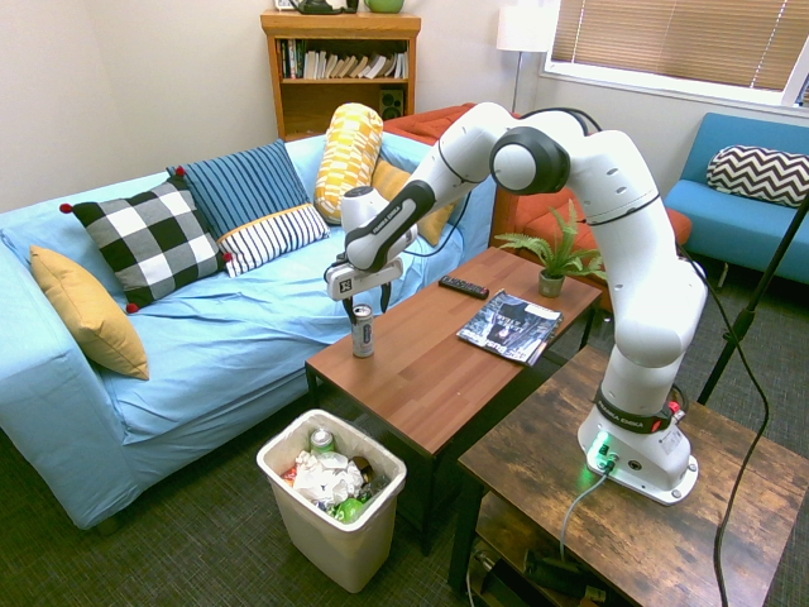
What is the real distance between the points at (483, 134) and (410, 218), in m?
0.199
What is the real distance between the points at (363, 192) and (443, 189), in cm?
23.9
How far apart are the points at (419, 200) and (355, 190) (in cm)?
24.5
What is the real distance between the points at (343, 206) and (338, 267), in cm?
14.8
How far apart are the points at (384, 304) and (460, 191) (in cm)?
46.2
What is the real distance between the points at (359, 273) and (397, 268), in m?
0.105
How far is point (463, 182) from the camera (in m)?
0.890
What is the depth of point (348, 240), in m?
1.021
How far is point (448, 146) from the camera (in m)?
0.866
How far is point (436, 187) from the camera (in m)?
0.898
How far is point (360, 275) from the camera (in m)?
1.198
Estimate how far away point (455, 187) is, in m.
0.898
